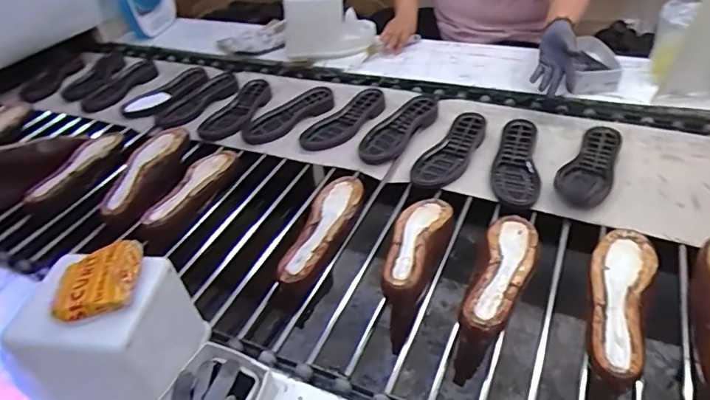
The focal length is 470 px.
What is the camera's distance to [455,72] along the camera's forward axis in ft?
4.187

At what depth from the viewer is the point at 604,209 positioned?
852 millimetres

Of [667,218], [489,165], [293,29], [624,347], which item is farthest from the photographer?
[293,29]

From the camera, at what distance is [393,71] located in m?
1.307

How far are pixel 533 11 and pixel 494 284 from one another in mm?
1058

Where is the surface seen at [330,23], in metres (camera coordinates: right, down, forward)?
(-0.070, -0.498, 1.340)

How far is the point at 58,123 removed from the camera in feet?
4.253

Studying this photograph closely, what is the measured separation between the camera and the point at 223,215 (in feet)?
3.076

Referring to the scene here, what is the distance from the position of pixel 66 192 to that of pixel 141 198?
191 mm

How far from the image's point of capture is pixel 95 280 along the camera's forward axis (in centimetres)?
52.4

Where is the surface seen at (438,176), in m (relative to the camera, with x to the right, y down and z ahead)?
(0.168, -0.049, 0.958)

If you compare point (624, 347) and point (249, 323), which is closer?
point (624, 347)

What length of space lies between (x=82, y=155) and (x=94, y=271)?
2.048 ft

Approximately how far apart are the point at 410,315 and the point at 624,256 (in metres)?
0.316

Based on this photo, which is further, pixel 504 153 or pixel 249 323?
pixel 504 153

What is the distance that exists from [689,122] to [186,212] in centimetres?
107.4

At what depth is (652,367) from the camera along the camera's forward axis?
798 mm

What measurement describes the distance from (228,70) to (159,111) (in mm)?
299

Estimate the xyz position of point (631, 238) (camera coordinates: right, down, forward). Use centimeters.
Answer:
(41.3, 5.8, 70.7)

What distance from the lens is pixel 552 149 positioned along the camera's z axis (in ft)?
3.249

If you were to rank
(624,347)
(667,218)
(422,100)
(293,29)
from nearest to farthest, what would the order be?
(624,347) → (667,218) → (422,100) → (293,29)

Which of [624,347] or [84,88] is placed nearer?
[624,347]

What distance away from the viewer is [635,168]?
92.7 centimetres
